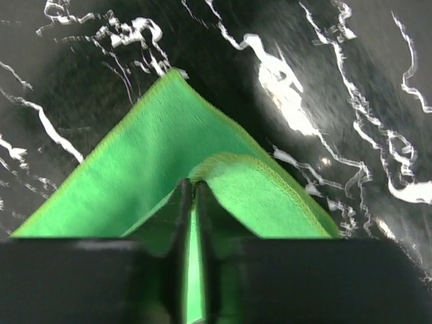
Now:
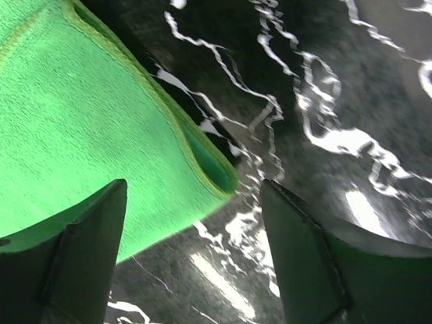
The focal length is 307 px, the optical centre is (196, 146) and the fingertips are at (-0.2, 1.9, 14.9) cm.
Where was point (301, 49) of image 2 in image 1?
[386, 131]
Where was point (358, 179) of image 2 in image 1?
out of view
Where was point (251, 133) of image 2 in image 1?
[345, 192]
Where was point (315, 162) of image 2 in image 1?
[397, 210]
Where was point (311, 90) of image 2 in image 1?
[393, 158]
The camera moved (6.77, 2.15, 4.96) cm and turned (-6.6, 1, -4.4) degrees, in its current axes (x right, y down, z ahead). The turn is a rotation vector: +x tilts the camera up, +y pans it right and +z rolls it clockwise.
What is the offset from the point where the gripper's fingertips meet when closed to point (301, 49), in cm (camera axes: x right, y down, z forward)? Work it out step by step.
Match in image 1: (386, 131)
Lens distortion: small
Corrected for the turn = (386, 131) rotated by (6.6, -1, 4.4) degrees = (382, 110)
Disparity in x = 382 - 301 = 81 px
Pixels from centre = 382 - 196 = 186 px
Depth = (focal length * move right - pixels from centre * move ahead) / disparity = (307 * 6.77 - 186 * 4.96) / 81 = (2078.39 - 922.56) / 81 = 1155.83 / 81 = 14.3 cm
Right of the camera = (x - centre x) * depth / focal length = (301 - 196) * 14.3 / 307 = 4.9 cm
Down from the camera = (y - centre y) * depth / focal length = (49 - 146) * 14.3 / 307 = -4.5 cm
From the fingertips = (right, down, depth) - fingertips = (4.9, -4.5, 14.3) - (-0.2, 1.9, 14.9) = (5.1, -6.4, -0.6) cm
Is that point where the fingertips would close? no
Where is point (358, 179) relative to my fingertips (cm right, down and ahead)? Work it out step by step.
Match in image 1: out of view, so can't triangulate
Depth ≈ 16.8 cm
Right of the camera = (x - centre x) * depth / focal length = (358 - 196) * 16.8 / 307 = 8.9 cm
Down from the camera = (y - centre y) * depth / focal length = (179 - 146) * 16.8 / 307 = 1.8 cm
From the fingertips = (right, down, depth) - fingertips = (8.9, 1.8, 16.8) - (-0.2, 1.9, 14.9) = (9.1, -0.1, 1.9) cm
Is that point where the fingertips would close? no
